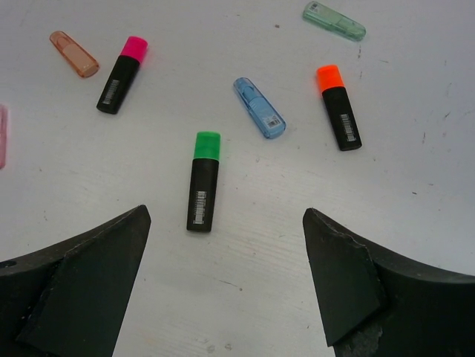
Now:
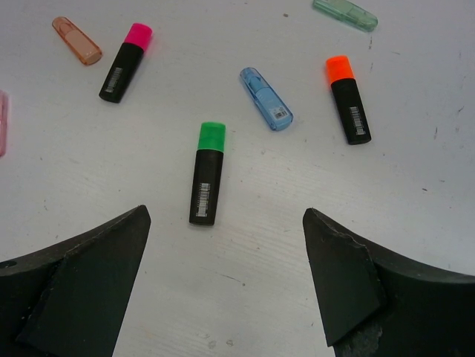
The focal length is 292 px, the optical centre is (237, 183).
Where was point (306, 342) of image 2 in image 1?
[303, 344]
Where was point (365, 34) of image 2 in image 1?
[354, 43]
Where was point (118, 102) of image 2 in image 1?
[115, 113]
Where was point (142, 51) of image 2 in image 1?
[138, 63]
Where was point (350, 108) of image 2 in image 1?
[341, 116]
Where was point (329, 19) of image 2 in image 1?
[319, 29]
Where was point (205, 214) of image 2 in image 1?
[202, 221]
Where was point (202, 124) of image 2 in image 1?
[198, 134]
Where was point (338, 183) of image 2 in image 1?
[331, 188]
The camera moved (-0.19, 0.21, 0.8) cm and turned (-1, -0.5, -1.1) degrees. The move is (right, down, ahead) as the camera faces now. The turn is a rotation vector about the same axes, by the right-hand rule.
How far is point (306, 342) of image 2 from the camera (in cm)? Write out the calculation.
Same point in image 1: (303, 344)
Lens distortion: small
With the camera's turn undone = (303, 344) rotated by (1, 0.5, 1.1) degrees = (302, 339)
Disparity in x = 302 - 306 = -4 px, too small to triangulate
Estimated depth: about 24.2 cm
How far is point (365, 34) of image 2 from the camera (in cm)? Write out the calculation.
Same point in image 1: (354, 43)
Lens distortion: small
With the camera's turn undone = (354, 43) rotated by (1, 0.5, 1.1) degrees = (361, 38)
Disparity in x = 361 - 365 = -4 px, too small to triangulate
Estimated depth: about 35.6 cm
